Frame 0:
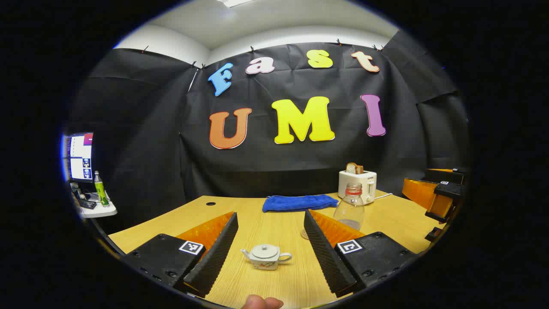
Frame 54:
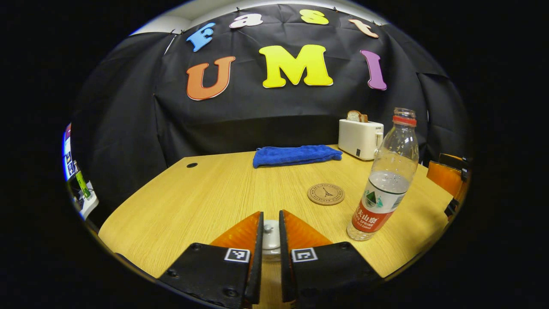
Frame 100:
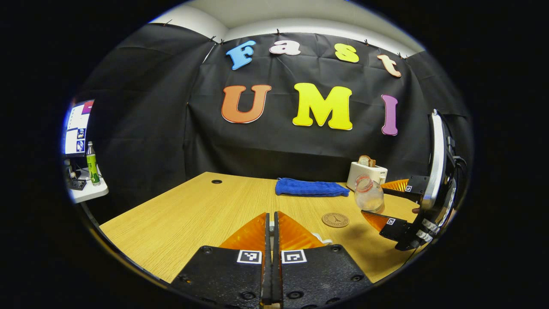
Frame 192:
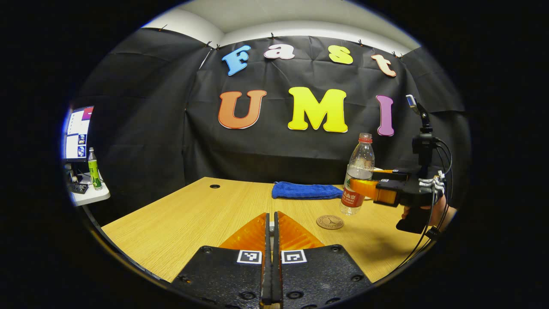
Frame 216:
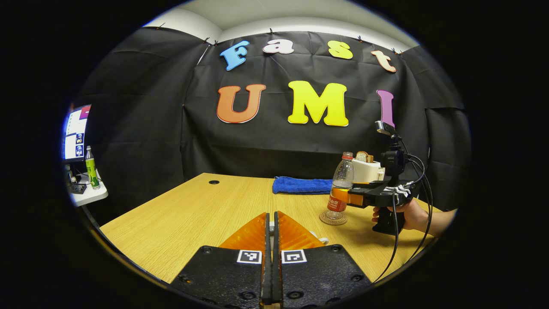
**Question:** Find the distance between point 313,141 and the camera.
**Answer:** 27.2 inches.

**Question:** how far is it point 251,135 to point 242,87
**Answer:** 14.7 inches.

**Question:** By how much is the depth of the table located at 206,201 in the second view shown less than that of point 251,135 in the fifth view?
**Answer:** 17.7 inches.

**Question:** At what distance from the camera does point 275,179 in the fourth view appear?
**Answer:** 29.9 inches.

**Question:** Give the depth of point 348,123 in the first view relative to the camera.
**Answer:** 25.4 inches.

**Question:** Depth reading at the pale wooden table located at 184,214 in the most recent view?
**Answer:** 11.6 inches.

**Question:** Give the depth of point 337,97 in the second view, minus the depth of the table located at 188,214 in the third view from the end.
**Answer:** 9.3 inches.

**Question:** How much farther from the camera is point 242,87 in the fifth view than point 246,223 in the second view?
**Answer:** 24.7 inches.

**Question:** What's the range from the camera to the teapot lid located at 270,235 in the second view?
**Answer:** 4.4 inches.

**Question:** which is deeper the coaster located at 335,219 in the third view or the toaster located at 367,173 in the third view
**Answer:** The toaster.

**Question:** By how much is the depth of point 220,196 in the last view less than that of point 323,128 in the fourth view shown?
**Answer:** 8.8 inches.

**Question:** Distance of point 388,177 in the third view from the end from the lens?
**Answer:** 25.1 inches.

